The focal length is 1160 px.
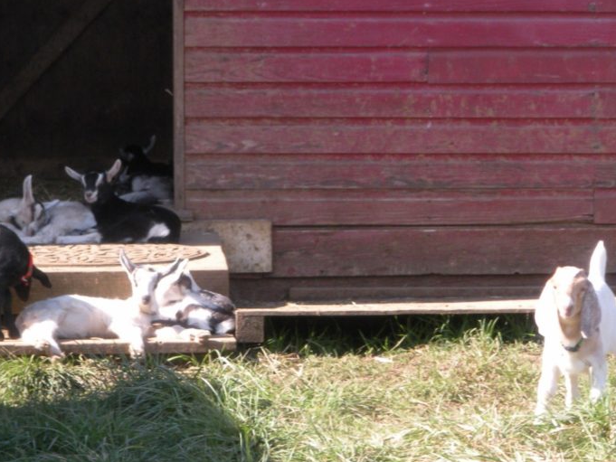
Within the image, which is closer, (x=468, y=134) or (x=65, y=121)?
(x=468, y=134)

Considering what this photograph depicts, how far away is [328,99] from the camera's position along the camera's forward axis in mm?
7792

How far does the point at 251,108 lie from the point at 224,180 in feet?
1.68

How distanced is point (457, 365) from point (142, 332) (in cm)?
182

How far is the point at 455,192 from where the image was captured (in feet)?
26.2

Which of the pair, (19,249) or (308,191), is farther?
(308,191)

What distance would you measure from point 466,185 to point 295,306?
5.08 ft

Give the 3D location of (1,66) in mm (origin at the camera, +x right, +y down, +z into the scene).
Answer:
(-3103, -1666, 11634)

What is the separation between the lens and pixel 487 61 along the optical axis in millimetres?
7841

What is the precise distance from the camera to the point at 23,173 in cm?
1146

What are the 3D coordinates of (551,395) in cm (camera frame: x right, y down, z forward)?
(112, 76, 538)

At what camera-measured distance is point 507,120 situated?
7.94 metres

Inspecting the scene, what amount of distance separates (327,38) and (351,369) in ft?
7.54

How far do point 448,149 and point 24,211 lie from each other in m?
2.95

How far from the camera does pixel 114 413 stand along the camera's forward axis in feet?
18.2

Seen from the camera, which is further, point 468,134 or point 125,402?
point 468,134

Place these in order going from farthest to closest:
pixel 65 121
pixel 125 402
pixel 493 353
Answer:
pixel 65 121, pixel 493 353, pixel 125 402

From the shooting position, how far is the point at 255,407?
5733 mm

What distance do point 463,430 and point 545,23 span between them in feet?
11.8

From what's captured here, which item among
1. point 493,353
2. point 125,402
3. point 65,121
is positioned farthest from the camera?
point 65,121

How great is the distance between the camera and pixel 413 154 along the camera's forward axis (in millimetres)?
7923

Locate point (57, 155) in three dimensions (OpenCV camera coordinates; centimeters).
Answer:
(-257, -78, 1182)

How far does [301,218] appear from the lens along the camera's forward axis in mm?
7904
